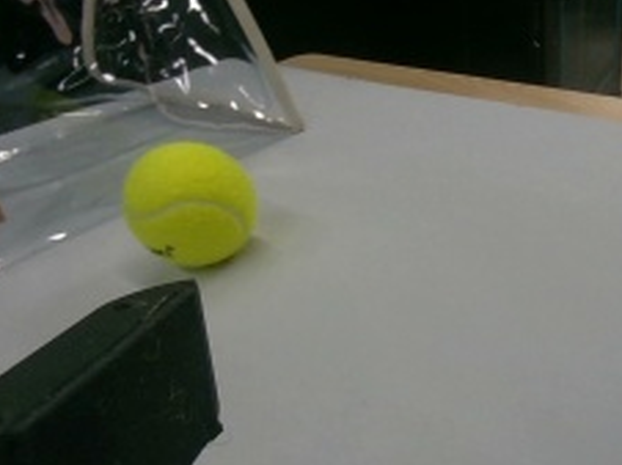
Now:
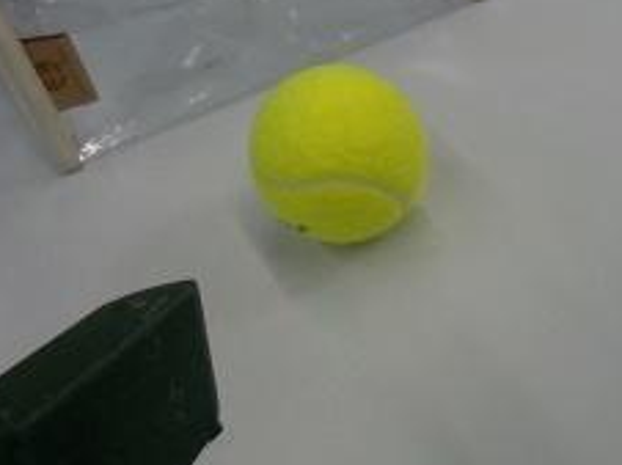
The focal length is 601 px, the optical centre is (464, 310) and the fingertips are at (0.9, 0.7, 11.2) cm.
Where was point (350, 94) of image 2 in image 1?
[189, 150]
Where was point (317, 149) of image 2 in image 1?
[169, 183]
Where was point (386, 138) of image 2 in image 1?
[217, 172]
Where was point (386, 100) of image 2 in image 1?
[215, 153]
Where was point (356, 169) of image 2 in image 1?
[199, 192]
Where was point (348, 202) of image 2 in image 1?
[197, 216]
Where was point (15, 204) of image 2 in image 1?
out of view
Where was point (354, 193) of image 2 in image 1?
[200, 210]
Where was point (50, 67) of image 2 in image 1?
out of view
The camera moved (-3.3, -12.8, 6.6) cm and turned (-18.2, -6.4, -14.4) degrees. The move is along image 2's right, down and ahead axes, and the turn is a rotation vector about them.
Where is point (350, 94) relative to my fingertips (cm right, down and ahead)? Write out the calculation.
Match in image 1: (189, 150)
Lens distortion: small
Corrected for the turn = (189, 150) rotated by (18.2, 6.4, 14.4) degrees = (307, -135)
Shift in y = -135 - 94 = -229 px
Pixels from centre = -135 - 310 = -445 px
Depth = (focal length * move down - pixels from centre * move ahead) / shift = (601 * (-12.8) - (-445) * 6.6) / (-229) = (-7692.8 - (-2937)) / (-229) = -4755.8 / (-229) = 20.8 cm
Right of the camera = (x - centre x) * depth / focal length = (350 - 464) * 20.8 / 601 = -3.9 cm
Down from the camera = (y - centre y) * depth / focal length = (94 - 310) * 20.8 / 601 = -7.5 cm
From the fingertips = (right, down, depth) - fingertips = (-3.9, -7.5, 20.8) - (0.9, 0.7, 11.2) = (-4.8, -8.2, 9.6) cm
Would the fingertips close on that exact spot? no
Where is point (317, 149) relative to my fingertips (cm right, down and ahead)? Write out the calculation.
Match in image 1: (169, 183)
Lens distortion: small
Corrected for the turn = (169, 183) rotated by (18.2, 6.4, 14.4) degrees = (281, -98)
Shift in y = -98 - 149 = -247 px
Pixels from centre = -98 - 310 = -408 px
Depth = (focal length * move down - pixels from centre * move ahead) / shift = (601 * (-12.8) - (-408) * 6.6) / (-247) = (-7692.8 - (-2692.8)) / (-247) = -5000 / (-247) = 20.2 cm
Right of the camera = (x - centre x) * depth / focal length = (317 - 464) * 20.2 / 601 = -4.9 cm
Down from the camera = (y - centre y) * depth / focal length = (149 - 310) * 20.2 / 601 = -5.4 cm
From the fingertips = (right, down, depth) - fingertips = (-4.9, -5.4, 20.2) - (0.9, 0.7, 11.2) = (-5.8, -6.1, 9.0) cm
Would the fingertips close on that exact spot? no
